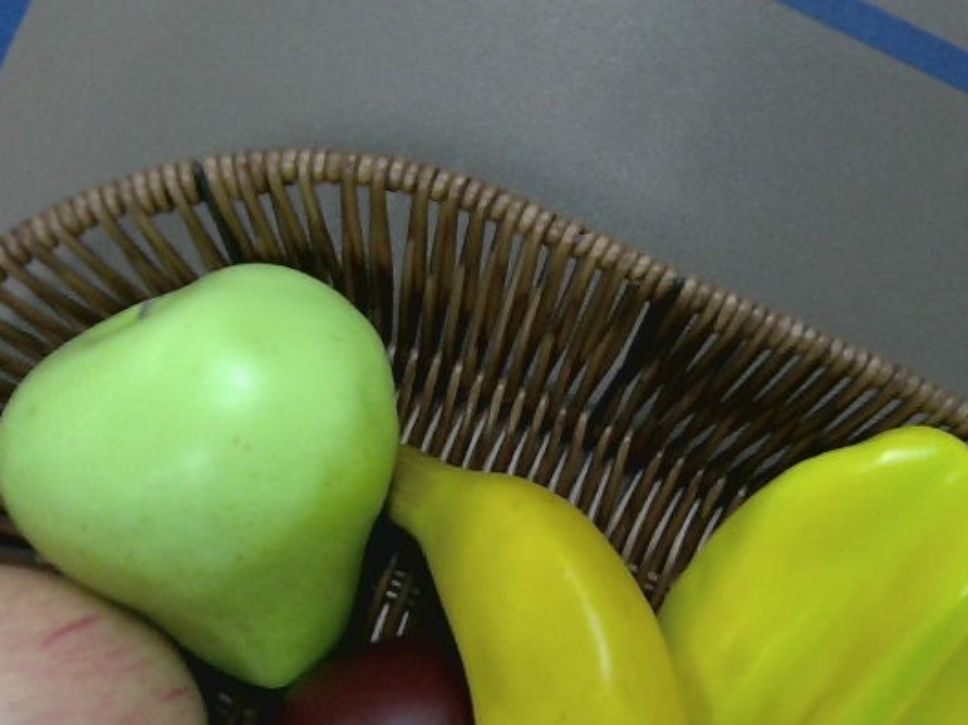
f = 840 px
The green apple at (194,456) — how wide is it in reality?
6.6 cm
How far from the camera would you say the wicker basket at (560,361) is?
20.9 cm
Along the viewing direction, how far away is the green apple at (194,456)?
14.4 cm
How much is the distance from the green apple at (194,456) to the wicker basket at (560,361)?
9.3 cm
